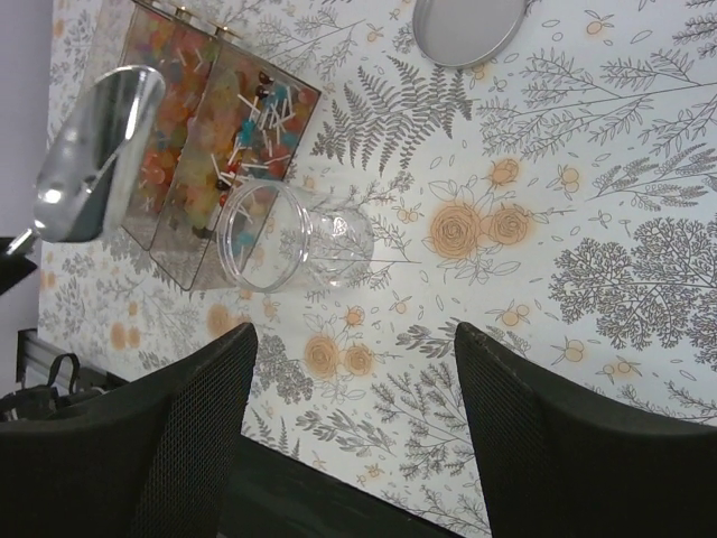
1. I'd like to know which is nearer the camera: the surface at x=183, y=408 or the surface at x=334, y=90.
The surface at x=183, y=408.
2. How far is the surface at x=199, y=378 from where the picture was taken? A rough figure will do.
~97 mm.
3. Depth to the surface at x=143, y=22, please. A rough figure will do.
~548 mm.
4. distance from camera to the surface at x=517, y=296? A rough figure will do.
~316 mm.
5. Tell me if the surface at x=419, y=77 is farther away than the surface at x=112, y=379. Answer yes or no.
No.
